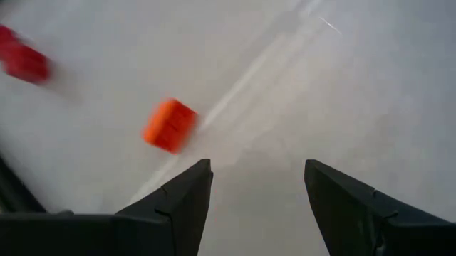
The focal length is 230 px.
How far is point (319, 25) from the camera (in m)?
0.247
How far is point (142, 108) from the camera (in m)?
0.252
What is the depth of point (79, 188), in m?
0.246
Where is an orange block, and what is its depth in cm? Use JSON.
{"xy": [169, 124], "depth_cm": 21.8}
